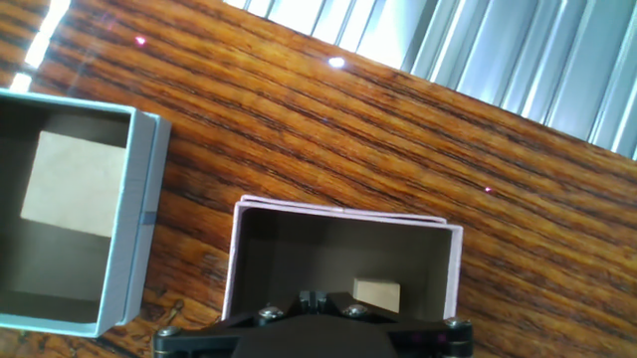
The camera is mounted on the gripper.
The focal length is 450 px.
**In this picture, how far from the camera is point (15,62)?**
Approx. 35.6 cm

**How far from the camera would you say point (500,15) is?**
Approx. 37.3 cm

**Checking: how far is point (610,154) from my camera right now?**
Approx. 36.8 cm

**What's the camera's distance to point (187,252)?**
Approx. 35.4 cm

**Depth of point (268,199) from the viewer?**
Approx. 33.1 cm

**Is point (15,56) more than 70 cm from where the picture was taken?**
No

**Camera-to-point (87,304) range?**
Approx. 33.4 cm

